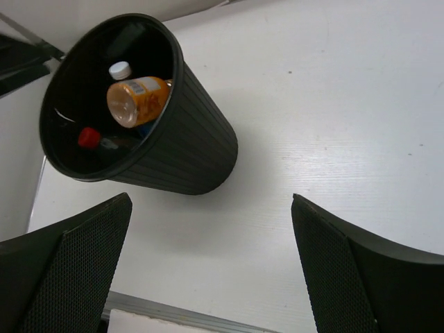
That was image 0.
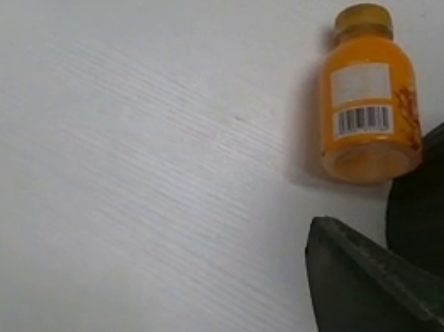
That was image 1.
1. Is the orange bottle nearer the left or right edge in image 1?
right
